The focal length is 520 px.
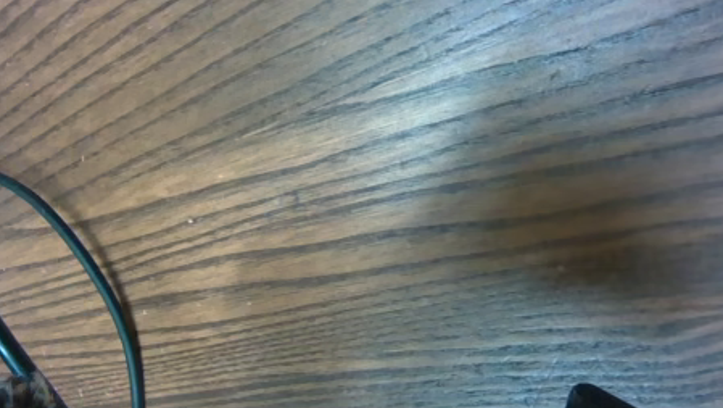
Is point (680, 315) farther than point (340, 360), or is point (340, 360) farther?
point (340, 360)

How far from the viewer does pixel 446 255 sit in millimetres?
137

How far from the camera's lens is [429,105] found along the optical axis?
0.438 feet

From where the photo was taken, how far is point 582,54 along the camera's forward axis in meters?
0.12

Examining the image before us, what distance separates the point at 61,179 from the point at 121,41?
0.175ft

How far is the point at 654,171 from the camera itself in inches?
4.79

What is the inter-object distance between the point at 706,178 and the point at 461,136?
52mm

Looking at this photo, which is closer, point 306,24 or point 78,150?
point 306,24

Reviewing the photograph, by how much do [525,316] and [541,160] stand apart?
0.127 feet

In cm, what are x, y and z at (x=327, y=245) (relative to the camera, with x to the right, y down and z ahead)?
(-1.0, 1.2, 14.7)

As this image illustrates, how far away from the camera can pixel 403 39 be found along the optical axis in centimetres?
13.3

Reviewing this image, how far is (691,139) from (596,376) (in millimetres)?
58

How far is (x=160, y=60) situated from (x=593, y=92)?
0.12 m

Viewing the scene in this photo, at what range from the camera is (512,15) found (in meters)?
0.13

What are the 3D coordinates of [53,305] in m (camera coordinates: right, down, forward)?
(-0.114, 0.037, 0.181)

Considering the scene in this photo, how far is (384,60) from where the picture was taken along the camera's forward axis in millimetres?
135

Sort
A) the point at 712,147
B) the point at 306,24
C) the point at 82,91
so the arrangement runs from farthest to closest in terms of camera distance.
the point at 82,91, the point at 306,24, the point at 712,147

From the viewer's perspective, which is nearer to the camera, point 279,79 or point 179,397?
point 279,79

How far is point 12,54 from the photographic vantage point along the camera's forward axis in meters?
0.17

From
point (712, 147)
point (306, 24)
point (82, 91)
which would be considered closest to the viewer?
point (712, 147)

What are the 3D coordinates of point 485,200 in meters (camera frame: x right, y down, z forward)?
(0.030, -0.001, 0.133)

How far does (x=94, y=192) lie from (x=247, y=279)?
0.207 feet

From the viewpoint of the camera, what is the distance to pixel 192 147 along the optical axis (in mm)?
155
